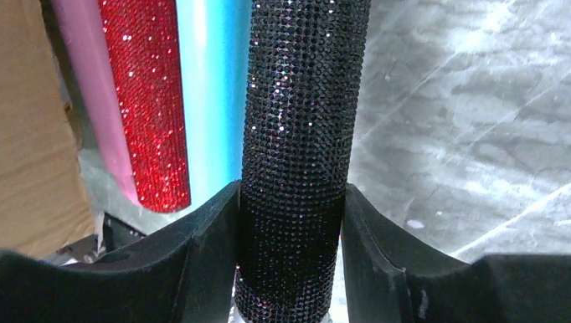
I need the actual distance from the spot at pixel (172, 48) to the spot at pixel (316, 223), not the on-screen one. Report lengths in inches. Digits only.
4.3

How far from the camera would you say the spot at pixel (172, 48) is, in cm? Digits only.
17.2

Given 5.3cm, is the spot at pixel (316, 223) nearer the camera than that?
nope

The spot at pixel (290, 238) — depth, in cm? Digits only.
12.2

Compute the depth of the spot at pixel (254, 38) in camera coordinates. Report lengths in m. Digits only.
0.112

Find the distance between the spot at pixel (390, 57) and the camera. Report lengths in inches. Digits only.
6.2

